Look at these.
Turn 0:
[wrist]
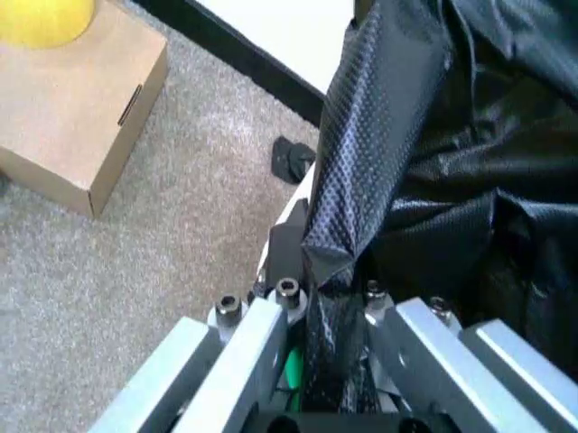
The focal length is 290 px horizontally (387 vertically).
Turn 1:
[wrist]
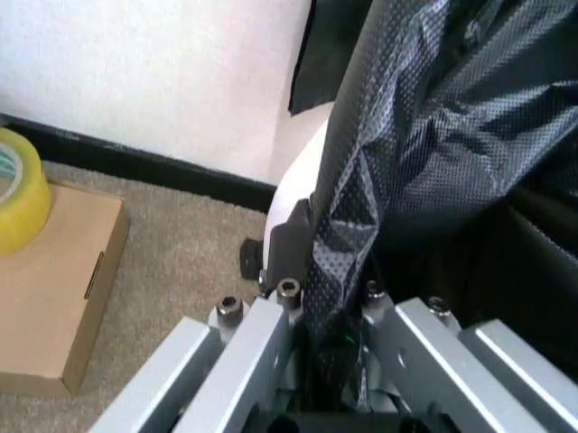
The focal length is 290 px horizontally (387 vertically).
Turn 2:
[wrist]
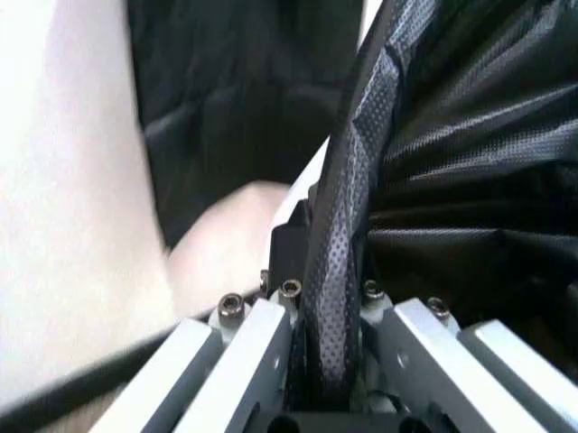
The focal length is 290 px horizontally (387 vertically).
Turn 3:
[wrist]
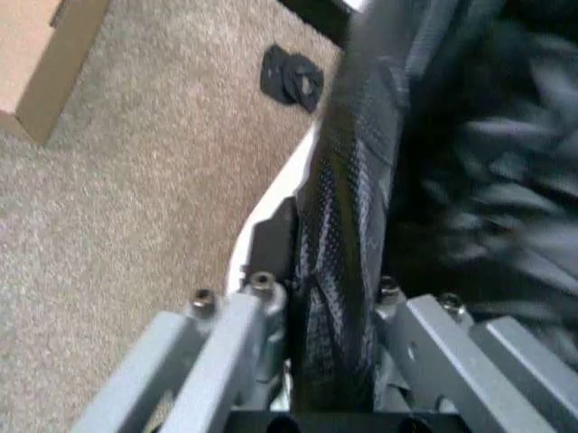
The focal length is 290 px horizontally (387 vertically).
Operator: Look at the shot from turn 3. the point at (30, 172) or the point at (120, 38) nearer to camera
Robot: The point at (30, 172).
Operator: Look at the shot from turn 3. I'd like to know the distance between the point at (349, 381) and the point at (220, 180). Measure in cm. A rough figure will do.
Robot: 28 centimeters.
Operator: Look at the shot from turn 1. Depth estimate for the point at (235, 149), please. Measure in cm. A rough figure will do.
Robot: 46 centimeters.
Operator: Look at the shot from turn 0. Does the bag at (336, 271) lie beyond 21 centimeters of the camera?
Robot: Nope.
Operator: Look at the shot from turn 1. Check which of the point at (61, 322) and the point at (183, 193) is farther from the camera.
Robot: The point at (183, 193).
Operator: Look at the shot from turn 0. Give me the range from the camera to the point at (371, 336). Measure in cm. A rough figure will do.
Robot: 9 centimeters.
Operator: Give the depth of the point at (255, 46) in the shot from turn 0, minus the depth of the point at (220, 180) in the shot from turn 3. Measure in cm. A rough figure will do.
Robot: 11 centimeters.
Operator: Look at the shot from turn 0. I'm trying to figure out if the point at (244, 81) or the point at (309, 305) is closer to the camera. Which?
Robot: The point at (309, 305).
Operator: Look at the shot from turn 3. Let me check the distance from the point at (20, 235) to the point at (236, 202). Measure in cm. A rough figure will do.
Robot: 20 centimeters.
